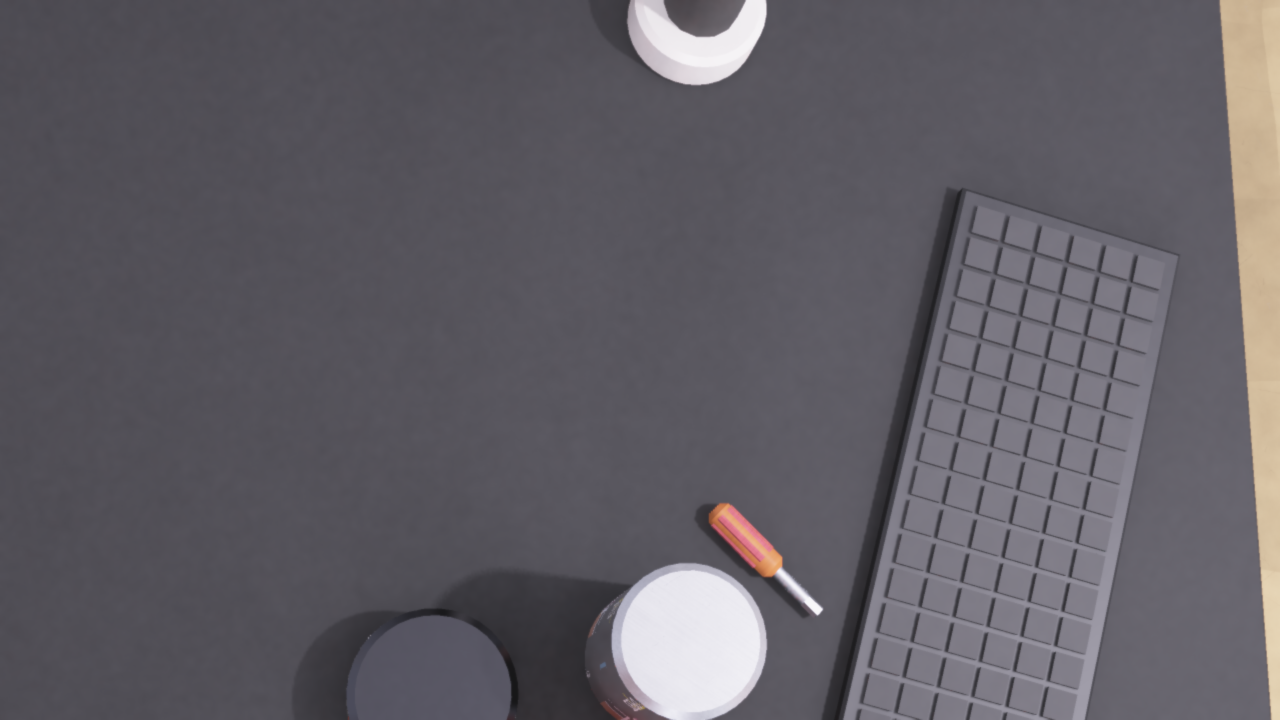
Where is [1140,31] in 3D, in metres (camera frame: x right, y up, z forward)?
(0.292, 0.191, 1.175)

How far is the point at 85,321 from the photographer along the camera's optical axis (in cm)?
104.5

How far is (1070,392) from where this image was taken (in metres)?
1.104

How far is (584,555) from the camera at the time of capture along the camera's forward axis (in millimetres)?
1057

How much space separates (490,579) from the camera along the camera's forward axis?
41.23 inches

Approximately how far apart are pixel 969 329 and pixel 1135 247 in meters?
0.112

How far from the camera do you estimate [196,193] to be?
3.508ft

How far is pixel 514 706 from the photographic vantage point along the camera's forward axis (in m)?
1.002

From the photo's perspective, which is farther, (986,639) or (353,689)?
(986,639)

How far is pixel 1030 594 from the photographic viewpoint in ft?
3.526

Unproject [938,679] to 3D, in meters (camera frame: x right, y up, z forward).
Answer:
(0.156, -0.167, 1.057)

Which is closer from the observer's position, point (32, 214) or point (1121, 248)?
point (32, 214)

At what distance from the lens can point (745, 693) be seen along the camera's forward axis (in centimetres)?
94.6

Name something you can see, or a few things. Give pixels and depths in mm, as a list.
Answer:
- keyboard (1011,472): 1085 mm

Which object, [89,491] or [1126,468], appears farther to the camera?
[1126,468]

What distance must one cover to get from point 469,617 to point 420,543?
0.187ft

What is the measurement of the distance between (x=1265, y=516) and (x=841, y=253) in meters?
0.955

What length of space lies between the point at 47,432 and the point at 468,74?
11.60 inches
